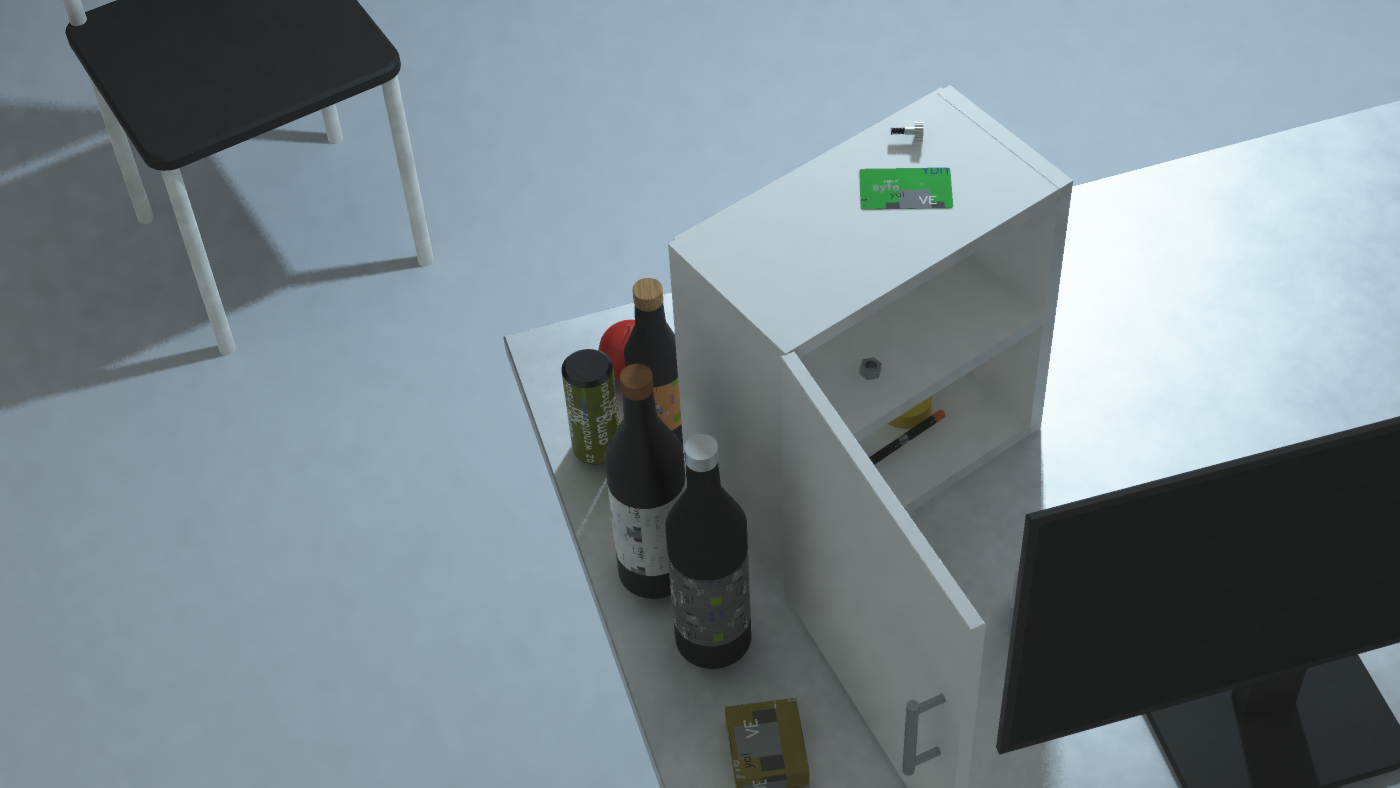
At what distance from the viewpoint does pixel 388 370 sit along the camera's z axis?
3.540 m

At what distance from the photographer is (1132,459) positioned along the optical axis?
2207 mm

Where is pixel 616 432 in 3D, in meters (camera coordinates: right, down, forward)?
(-0.079, 0.036, 1.978)

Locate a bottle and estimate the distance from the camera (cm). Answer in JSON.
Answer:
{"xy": [642, 486], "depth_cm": 197.6}

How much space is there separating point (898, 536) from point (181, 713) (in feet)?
5.634

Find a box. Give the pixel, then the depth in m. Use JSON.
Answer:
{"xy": [767, 745], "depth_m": 1.971}

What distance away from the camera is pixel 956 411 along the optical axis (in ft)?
7.341

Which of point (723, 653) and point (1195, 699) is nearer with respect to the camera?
point (1195, 699)

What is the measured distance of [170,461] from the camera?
343.0cm

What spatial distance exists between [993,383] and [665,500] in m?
0.438

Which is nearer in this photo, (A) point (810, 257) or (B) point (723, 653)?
(A) point (810, 257)

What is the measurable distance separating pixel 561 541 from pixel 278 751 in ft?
1.786

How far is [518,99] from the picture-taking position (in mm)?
3972

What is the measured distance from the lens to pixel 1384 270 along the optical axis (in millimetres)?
2368

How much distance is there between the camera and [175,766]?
3.056 meters

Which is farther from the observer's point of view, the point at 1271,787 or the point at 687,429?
the point at 687,429

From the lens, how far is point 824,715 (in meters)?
2.020

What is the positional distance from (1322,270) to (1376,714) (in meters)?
0.593

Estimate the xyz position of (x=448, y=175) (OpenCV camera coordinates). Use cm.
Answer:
(-46.2, -40.2, 384.4)
